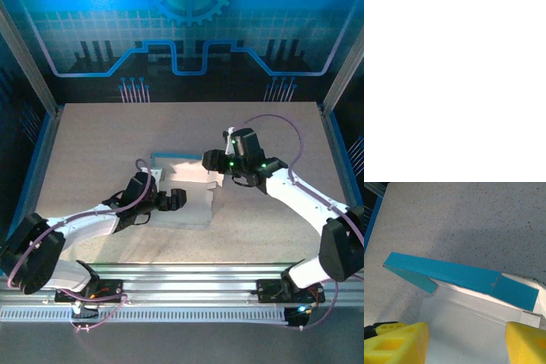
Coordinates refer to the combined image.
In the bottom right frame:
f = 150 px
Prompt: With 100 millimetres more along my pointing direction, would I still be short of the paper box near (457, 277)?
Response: No

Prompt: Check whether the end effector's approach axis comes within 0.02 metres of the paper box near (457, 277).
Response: Yes

